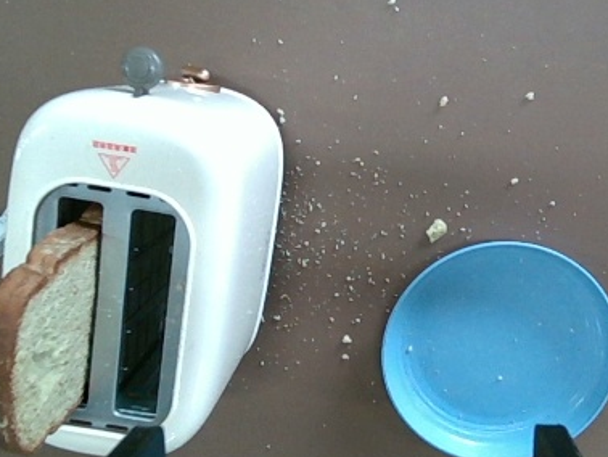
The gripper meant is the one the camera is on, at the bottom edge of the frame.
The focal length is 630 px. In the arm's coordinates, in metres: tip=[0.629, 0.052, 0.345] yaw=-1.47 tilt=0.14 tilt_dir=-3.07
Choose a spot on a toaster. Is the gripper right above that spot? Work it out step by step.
Toaster: at (177, 156)
Where the gripper would land: (380, 182)
Error right in the image ~ -0.106 m
Error up in the image ~ 0.048 m
Image right, in the arm's axes = (cos(yaw), sin(yaw)) = (cos(-1.47), sin(-1.47)) = (0.101, -0.995)
Image up, in the arm's axes = (-sin(yaw), cos(yaw)) = (0.995, 0.101)
Move = error right * image right + error up * image up = -0.106 * (0.101, -0.995) + 0.048 * (0.995, 0.101) = (0.037, 0.110) m
Target = tip + move = (0.629, 0.052) + (0.037, 0.110) = (0.666, 0.162) m
Length of the move = sqrt(0.037**2 + 0.110**2) = 0.116 m
Lined up (within 0.02 m)? 0.116 >= 0.02, so no
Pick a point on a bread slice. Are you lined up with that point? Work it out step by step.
Bread slice: at (37, 325)
Where the gripper would land: (380, 182)
Error right in the image ~ -0.165 m
Error up in the image ~ -0.027 m
Image right, in the arm's axes = (cos(yaw), sin(yaw)) = (cos(-1.47), sin(-1.47)) = (0.101, -0.995)
Image up, in the arm's axes = (-sin(yaw), cos(yaw)) = (0.995, 0.101)
Move = error right * image right + error up * image up = -0.165 * (0.101, -0.995) + (-0.027) * (0.995, 0.101) = (-0.044, 0.161) m
Target = tip + move = (0.629, 0.052) + (-0.044, 0.161) = (0.585, 0.213) m
Length of the move = sqrt((-0.044)**2 + 0.161**2) = 0.167 m
Lined up (within 0.02 m)? 0.167 >= 0.02, so no
